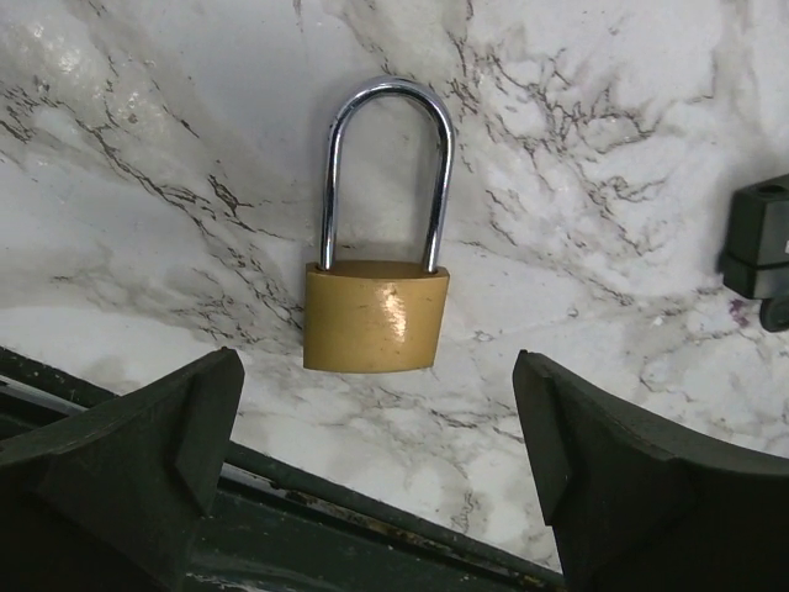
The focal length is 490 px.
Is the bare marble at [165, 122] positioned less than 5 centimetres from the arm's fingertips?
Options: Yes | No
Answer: No
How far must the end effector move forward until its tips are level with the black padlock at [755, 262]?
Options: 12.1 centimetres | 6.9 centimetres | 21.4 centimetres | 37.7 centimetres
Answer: 6.9 centimetres
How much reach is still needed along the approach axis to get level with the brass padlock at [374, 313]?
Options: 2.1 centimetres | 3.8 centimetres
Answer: 3.8 centimetres
